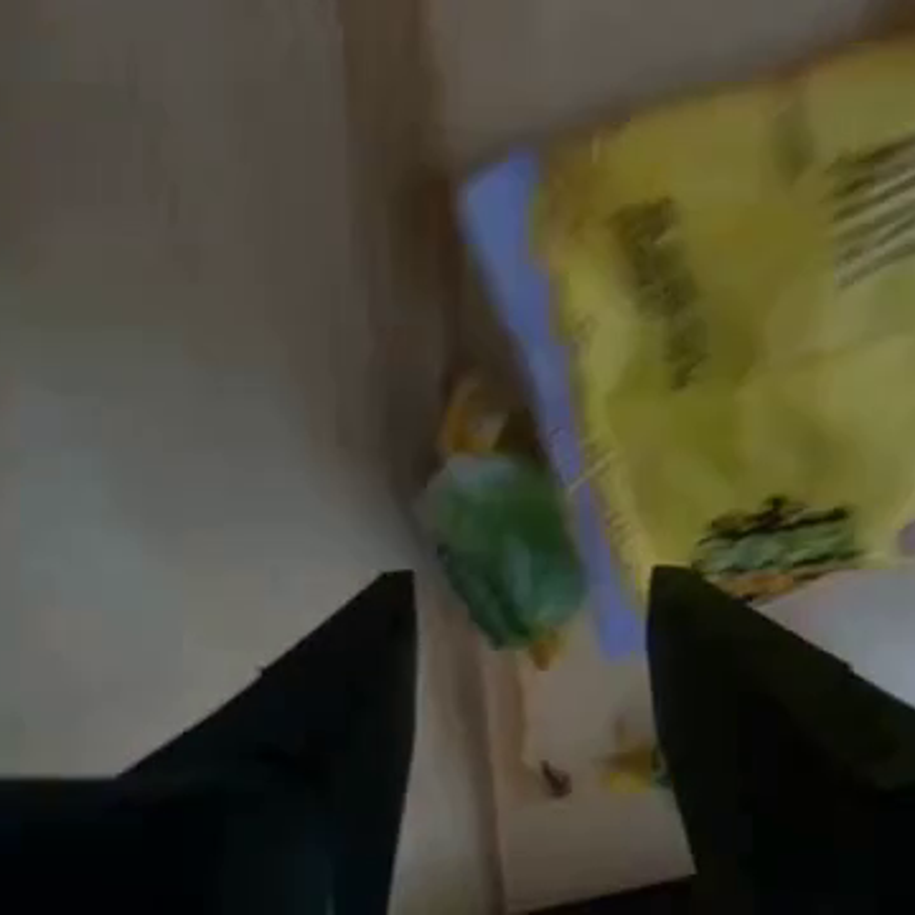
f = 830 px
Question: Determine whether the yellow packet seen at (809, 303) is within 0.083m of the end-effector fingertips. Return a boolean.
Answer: true

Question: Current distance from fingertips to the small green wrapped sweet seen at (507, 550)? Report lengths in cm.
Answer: 0.7

